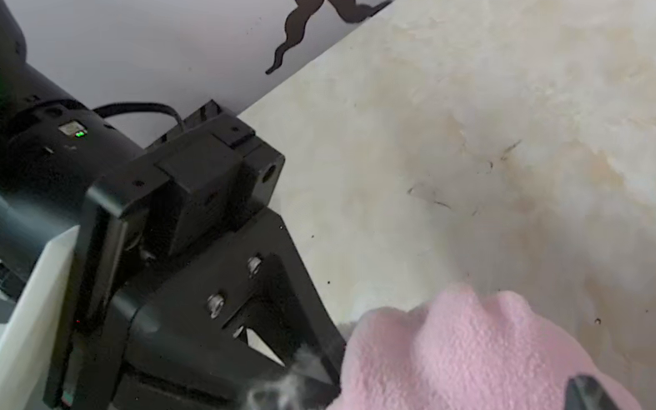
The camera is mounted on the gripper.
[INFO] point <291, 247> rearward offset from point <135, 327>: 4 centimetres
[INFO] point <579, 70> camera depth: 42 centimetres
[INFO] point <603, 321> vs point <162, 194> farther: point <603, 321>
[INFO] farther target (point <85, 290>, point <508, 175>): point <508, 175>
